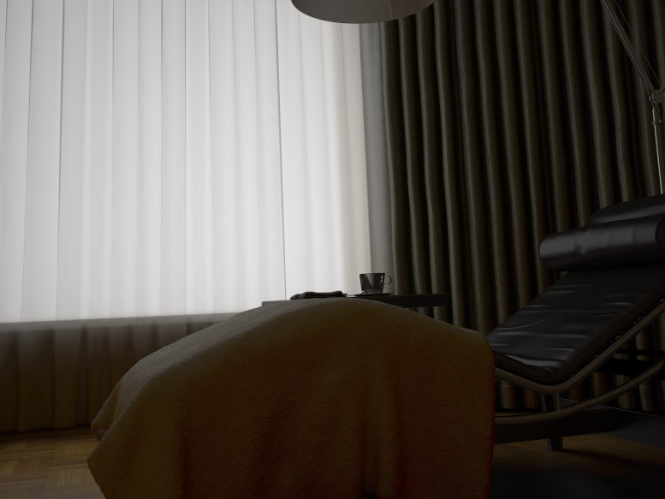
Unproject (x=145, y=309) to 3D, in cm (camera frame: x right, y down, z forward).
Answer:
(-82, 26, 334)

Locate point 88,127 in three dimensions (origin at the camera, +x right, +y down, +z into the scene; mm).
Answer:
(-1095, -546, 3369)

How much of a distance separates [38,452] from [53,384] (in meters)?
0.42

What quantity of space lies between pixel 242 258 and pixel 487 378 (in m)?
1.90

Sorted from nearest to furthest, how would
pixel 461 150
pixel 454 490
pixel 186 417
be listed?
pixel 186 417 < pixel 454 490 < pixel 461 150

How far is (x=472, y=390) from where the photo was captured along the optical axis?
5.71 feet

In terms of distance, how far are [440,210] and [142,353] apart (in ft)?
4.85

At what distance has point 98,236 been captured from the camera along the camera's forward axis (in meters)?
3.31

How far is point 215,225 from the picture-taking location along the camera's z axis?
11.3 feet

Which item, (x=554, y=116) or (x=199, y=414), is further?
(x=554, y=116)

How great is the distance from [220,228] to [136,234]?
1.22 feet

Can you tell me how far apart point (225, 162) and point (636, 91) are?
185 cm

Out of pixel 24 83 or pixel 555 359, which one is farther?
pixel 24 83

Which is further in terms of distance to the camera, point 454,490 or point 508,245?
point 508,245

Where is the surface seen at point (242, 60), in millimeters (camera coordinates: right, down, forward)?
(-433, -911, 3588)

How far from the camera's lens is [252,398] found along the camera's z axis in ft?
5.27

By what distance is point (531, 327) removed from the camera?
2256 mm

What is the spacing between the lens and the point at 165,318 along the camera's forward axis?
335 cm

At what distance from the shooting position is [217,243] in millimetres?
3453

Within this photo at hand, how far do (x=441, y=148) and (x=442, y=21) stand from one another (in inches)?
23.7

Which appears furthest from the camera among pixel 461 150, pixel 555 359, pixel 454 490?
pixel 461 150

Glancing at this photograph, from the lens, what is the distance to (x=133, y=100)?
135 inches

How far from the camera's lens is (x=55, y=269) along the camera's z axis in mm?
3280
